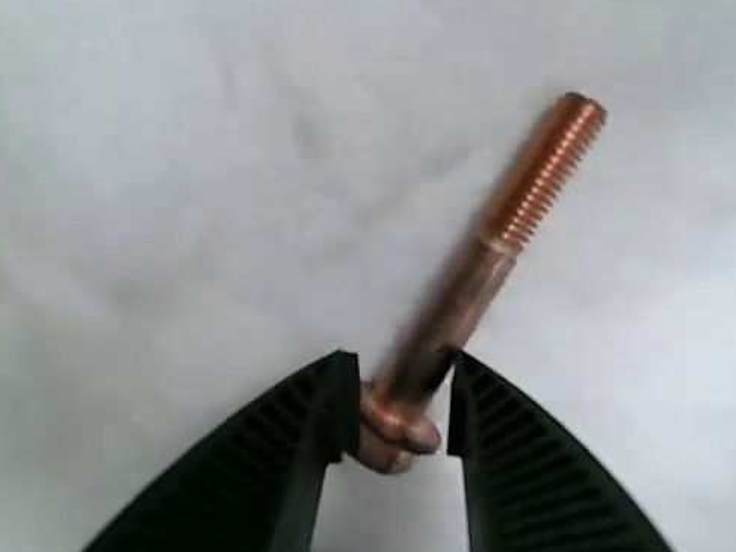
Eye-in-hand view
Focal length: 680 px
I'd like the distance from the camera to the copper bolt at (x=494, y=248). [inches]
Approximately 5.2 inches.
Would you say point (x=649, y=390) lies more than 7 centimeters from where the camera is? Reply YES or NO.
YES.
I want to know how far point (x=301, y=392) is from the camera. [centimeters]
Approximately 12.2 centimeters.
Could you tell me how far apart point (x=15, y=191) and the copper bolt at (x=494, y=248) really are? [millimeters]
Approximately 91 millimeters.
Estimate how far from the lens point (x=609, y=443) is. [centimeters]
Approximately 14.3 centimeters.
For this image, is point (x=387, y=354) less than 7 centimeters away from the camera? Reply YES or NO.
NO.
